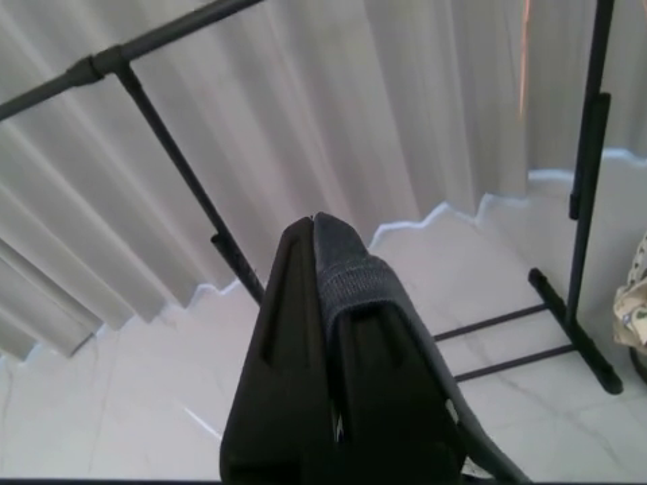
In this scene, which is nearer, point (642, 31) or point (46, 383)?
point (642, 31)

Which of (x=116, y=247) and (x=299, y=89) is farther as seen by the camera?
(x=116, y=247)

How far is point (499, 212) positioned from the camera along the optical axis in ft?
5.426

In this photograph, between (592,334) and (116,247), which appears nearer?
(592,334)

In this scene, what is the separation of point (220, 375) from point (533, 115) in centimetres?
134.4

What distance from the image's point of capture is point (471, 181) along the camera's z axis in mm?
1561

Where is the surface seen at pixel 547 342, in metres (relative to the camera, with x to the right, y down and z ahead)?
(0.618, 0.280, 1.282)

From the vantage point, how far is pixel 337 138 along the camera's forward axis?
141.1 cm

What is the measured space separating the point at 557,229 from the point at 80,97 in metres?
1.540

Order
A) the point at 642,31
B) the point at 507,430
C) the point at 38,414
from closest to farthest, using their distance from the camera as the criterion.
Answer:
the point at 507,430 → the point at 642,31 → the point at 38,414

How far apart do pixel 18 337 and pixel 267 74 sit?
1559 millimetres

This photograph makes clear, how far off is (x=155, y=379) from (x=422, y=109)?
132.6 cm

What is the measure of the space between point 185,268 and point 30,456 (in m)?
0.891

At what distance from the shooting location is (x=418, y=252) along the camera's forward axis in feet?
5.362

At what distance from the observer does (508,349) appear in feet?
4.266

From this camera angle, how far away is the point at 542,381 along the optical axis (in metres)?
1.217

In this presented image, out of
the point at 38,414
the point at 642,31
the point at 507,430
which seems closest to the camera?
the point at 507,430

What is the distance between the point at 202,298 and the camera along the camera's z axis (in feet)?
5.873

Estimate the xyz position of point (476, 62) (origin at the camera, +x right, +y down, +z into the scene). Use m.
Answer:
(0.433, -0.514, 1.302)

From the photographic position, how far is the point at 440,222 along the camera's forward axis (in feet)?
5.569

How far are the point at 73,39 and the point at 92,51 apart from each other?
5.0 centimetres

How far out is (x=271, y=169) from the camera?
1449 millimetres

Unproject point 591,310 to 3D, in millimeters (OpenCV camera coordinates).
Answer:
(752, 194, 1318)
